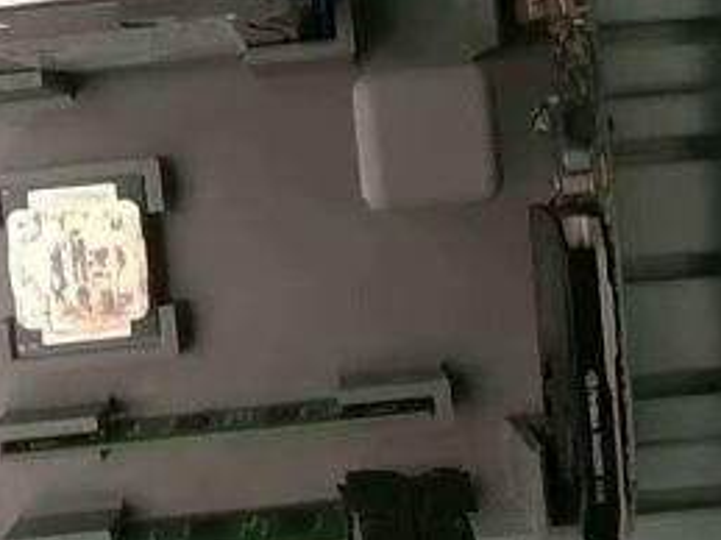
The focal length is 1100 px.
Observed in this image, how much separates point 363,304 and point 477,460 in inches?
2.51

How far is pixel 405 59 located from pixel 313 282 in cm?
7.9

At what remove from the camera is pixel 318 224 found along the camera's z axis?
361 millimetres

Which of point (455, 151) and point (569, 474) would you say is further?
point (569, 474)

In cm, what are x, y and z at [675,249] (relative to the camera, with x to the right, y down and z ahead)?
(10.6, -0.8, 37.4)

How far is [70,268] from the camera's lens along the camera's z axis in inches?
13.70

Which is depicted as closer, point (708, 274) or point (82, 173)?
point (82, 173)

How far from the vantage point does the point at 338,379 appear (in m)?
0.36

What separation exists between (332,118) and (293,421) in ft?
0.32

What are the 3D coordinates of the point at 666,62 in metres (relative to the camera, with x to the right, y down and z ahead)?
(0.104, -0.070, 0.368)

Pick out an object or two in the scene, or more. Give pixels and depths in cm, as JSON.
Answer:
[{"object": "tray", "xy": [290, 293], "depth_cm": 36.3}, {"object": "ram", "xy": [212, 533], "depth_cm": 36.2}]

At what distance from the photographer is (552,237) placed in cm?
30.2

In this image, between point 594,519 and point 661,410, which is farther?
point 661,410

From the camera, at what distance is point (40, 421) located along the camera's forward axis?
1.131 ft

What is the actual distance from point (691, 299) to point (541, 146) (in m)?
0.07

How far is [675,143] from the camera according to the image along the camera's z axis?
0.37m

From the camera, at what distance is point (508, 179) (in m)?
0.36

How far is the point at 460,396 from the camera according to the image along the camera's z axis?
36.7 cm
